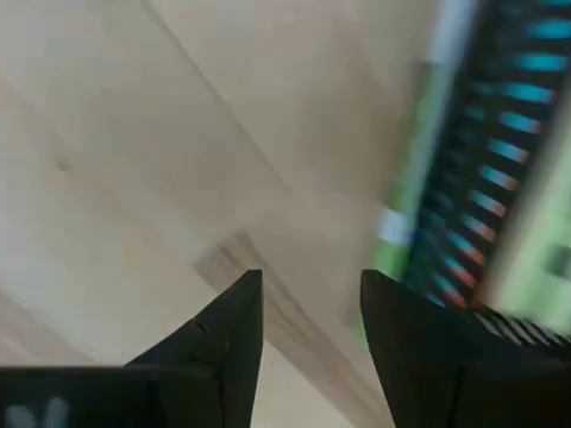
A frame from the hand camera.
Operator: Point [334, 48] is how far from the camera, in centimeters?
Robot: Somewhere near 11.9 centimeters.
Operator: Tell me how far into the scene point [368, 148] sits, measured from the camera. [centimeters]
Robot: About 13.4 centimeters.
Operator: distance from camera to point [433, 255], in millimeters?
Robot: Around 146 millimeters.
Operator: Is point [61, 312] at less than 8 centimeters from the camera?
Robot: no
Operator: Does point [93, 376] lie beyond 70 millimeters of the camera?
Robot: no
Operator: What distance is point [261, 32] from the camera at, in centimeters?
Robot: I'd say 11.3 centimeters.
